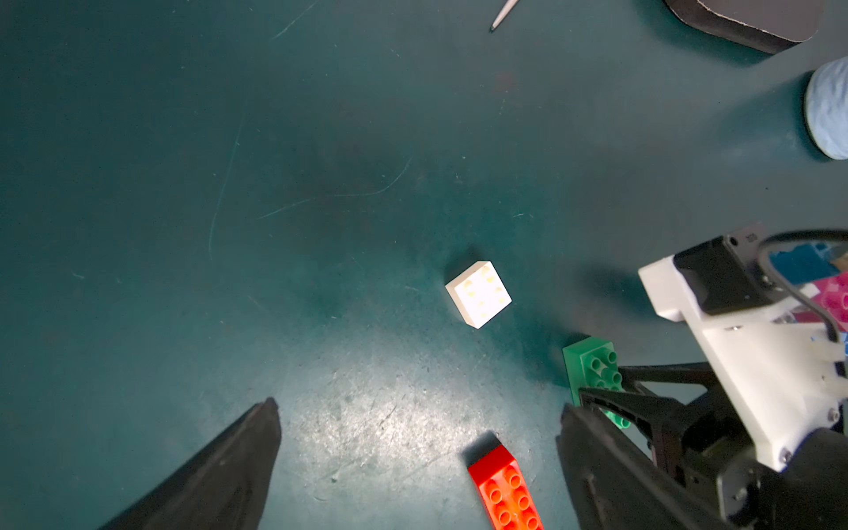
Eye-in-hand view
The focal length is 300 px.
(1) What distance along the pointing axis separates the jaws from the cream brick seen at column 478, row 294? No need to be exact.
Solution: Around 0.10 metres forward.
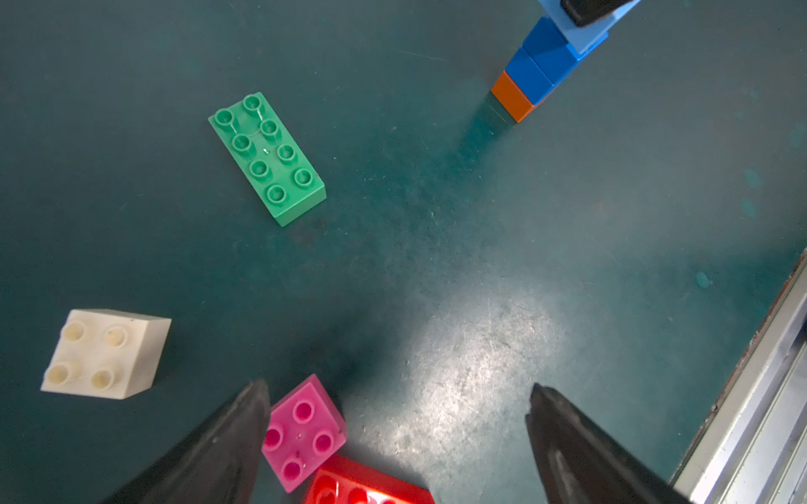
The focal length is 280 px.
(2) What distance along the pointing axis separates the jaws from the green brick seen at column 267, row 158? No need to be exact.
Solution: Around 0.09 metres forward.
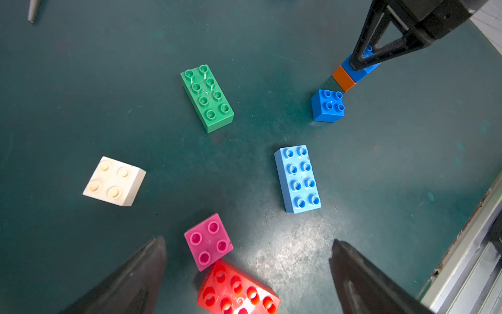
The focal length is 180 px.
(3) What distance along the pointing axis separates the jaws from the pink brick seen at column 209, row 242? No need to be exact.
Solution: Around 0.04 metres forward.
